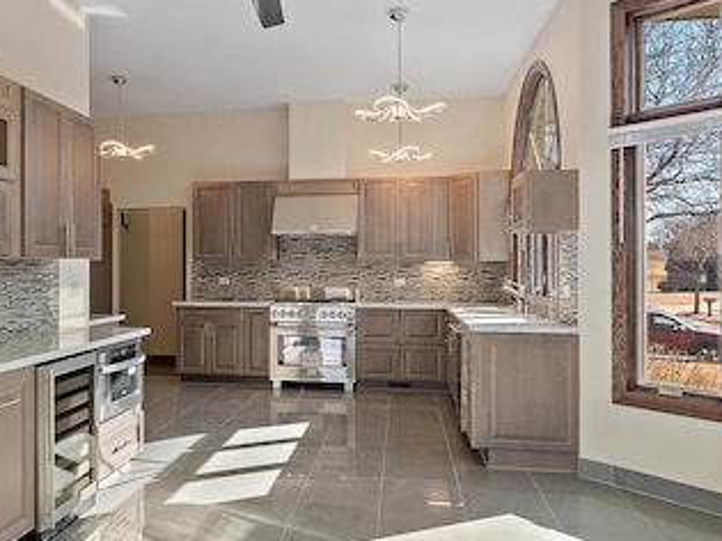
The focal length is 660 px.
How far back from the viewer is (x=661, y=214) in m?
4.01

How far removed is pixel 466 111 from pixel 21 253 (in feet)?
18.1

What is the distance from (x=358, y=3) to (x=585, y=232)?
7.91ft

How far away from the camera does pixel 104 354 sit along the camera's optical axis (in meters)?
3.46

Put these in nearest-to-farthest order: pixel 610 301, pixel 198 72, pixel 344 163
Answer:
pixel 610 301
pixel 198 72
pixel 344 163

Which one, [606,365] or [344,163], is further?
[344,163]

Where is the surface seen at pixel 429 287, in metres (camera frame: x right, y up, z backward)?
(0.73, -0.19, -7.59)

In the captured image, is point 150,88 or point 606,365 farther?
point 150,88

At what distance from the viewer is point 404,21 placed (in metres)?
5.43

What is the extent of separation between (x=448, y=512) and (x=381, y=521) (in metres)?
0.39

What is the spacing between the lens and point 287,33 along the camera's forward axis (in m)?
5.57

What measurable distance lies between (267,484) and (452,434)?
1859 millimetres

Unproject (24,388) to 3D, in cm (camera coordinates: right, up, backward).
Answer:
(-149, -52, -276)

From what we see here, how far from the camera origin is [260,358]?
23.5 ft

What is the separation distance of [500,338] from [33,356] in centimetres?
281

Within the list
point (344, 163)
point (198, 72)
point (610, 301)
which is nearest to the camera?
point (610, 301)

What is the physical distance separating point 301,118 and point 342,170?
2.52 feet

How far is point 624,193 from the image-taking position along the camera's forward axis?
408cm

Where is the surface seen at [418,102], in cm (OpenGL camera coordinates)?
(60, 191, -761)

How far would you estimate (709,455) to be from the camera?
3.73 meters

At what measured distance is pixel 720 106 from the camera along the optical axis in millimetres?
3678

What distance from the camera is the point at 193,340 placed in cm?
722

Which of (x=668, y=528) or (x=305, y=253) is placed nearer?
(x=668, y=528)
